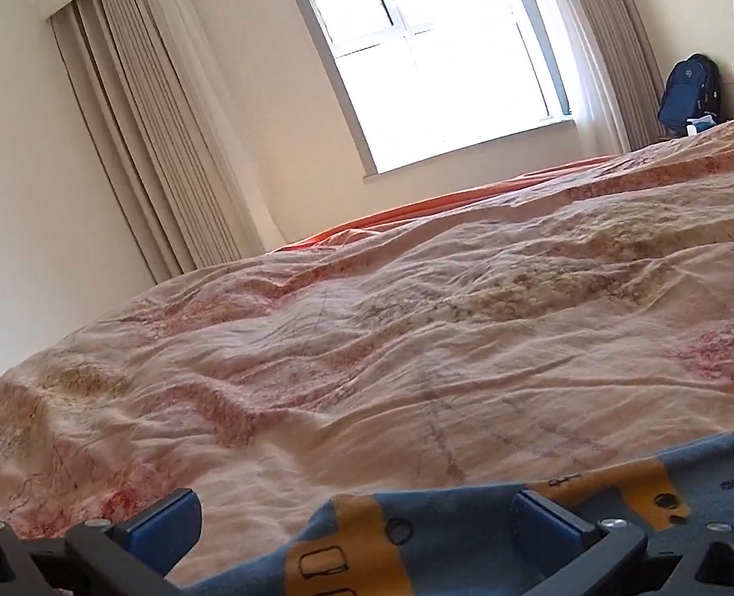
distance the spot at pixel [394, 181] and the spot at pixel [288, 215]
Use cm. roughly 60.3 centimeters
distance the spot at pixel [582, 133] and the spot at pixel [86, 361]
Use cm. roughly 278.1 centimeters
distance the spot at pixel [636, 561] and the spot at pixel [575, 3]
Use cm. roughly 292.6 centimeters
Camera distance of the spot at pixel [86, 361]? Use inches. roughly 17.6 inches
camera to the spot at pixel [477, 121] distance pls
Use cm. roughly 316.5 centimeters
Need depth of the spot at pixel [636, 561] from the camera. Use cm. roughly 7.3 centimeters
